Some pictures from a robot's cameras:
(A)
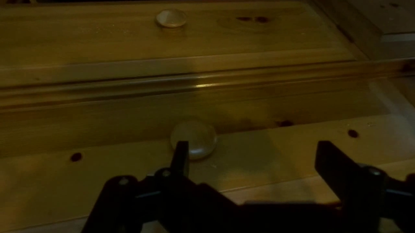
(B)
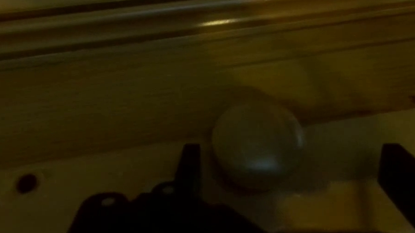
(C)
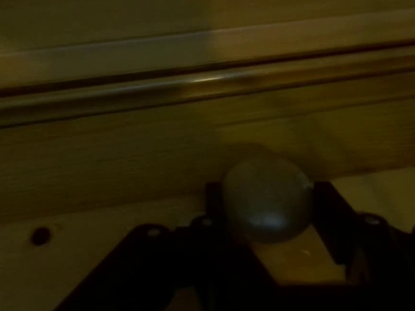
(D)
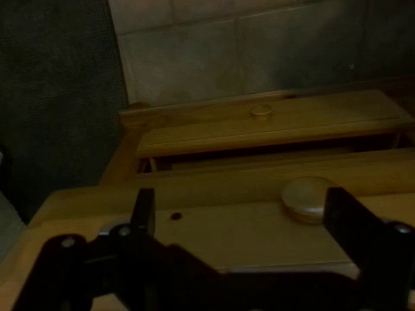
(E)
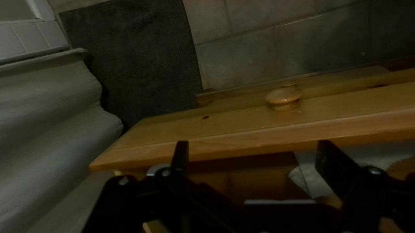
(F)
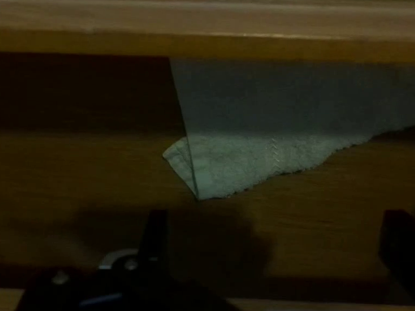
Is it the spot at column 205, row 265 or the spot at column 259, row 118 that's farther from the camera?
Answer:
The spot at column 205, row 265
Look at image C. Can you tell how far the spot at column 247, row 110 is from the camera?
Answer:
23.3 cm
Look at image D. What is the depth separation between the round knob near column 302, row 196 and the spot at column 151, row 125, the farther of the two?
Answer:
54.5 cm
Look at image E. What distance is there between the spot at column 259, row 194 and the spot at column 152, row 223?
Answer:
20.1 cm
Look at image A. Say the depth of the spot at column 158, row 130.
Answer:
25.1 cm
